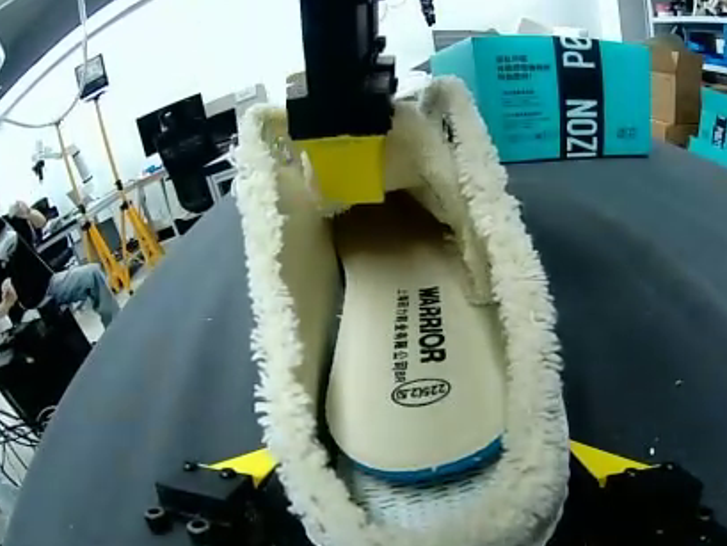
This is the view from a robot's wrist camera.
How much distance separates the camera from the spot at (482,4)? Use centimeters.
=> approximately 272.4 cm
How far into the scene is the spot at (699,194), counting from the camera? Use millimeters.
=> approximately 238 mm
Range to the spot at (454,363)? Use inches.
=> approximately 4.2 in
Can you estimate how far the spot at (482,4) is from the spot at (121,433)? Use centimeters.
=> approximately 385.0 cm
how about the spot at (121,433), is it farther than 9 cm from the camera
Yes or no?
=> yes
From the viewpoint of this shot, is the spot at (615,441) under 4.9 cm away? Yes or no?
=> no
